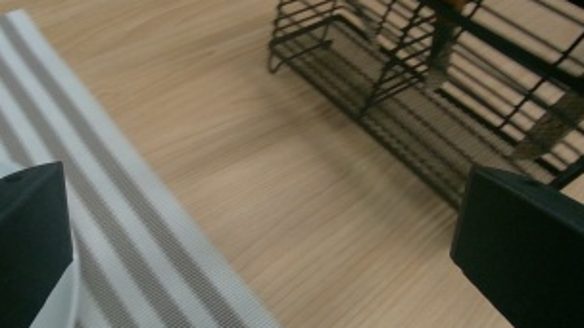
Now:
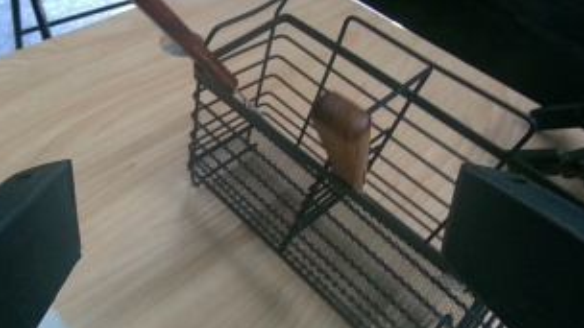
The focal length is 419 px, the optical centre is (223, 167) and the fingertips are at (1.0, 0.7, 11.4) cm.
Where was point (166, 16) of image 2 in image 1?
out of view
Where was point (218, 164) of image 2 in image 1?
[301, 49]
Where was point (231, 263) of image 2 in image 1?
[305, 138]
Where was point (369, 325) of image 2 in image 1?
[449, 190]
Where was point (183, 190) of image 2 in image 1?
[259, 76]
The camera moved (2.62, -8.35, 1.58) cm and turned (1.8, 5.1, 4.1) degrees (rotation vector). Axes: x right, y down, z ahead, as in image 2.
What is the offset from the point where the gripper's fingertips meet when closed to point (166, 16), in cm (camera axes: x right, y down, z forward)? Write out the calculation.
Same point in image 1: out of view, so can't triangulate
Depth ≈ 19.9 cm
Right of the camera = (x - centre x) * depth / focal length = (166 - 223) * 19.9 / 419 = -2.7 cm
Down from the camera = (y - centre y) * depth / focal length = (16 - 167) * 19.9 / 419 = -7.2 cm
From the fingertips = (right, down, depth) - fingertips = (-2.7, -7.2, 19.9) - (1.0, 0.7, 11.4) = (-3.7, -7.9, 8.5) cm
Between the fingers? no
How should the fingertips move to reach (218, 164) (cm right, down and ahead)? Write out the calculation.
Same point in image 1: (301, 49)
Lens distortion: small
Without the rotation = (301, 49) rotated by (-1.8, -5.1, -4.1) degrees = (255, 61)
Shift in y = 61 - 164 = -103 px
Pixels from centre = 61 - 167 = -106 px
Depth = (focal length * move down - pixels from centre * move ahead) / shift = (419 * (-8.35) - (-106) * 1.58) / (-103) = (-3498.65 - (-167.48)) / (-103) = -3331.17 / (-103) = 32.3 cm
Right of the camera = (x - centre x) * depth / focal length = (218 - 223) * 32.3 / 419 = -0.4 cm
Down from the camera = (y - centre y) * depth / focal length = (164 - 167) * 32.3 / 419 = -0.2 cm
From the fingertips = (right, down, depth) - fingertips = (-0.4, -0.2, 32.3) - (1.0, 0.7, 11.4) = (-1.4, -0.9, 20.9) cm
Between the fingers? no
